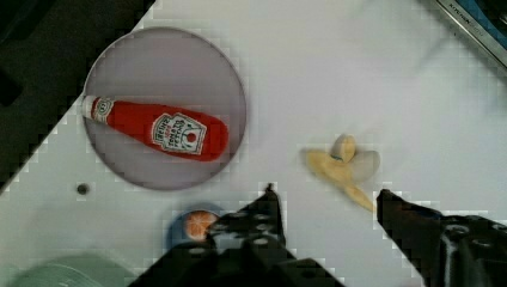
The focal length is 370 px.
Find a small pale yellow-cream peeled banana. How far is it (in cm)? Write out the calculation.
Position in the image: (341, 166)
Edge pixels: (334, 185), (358, 150)
Size in the image = √((358 - 334)² + (185 - 150)²) = 42 px
Real size ≈ 6.8 cm
Depth = focal length · real size / size in the image = 370 · 6.8 / 42 = 59.9 cm
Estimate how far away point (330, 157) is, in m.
0.578
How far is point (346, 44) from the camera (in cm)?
58.8
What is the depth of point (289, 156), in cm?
57.9
